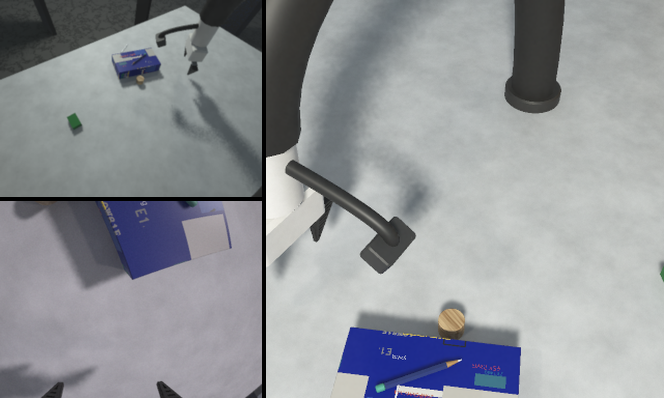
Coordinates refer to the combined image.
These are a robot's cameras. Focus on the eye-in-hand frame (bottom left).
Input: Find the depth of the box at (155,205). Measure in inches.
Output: ~4.1 in.
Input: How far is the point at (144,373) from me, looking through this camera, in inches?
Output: ~8.6 in.
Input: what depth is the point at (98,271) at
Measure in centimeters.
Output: ~15.3 cm.
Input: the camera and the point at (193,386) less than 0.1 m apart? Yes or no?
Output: No.
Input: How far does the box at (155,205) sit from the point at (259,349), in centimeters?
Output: ~35.2 cm.
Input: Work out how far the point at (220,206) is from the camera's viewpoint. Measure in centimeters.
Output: ~11.0 cm.
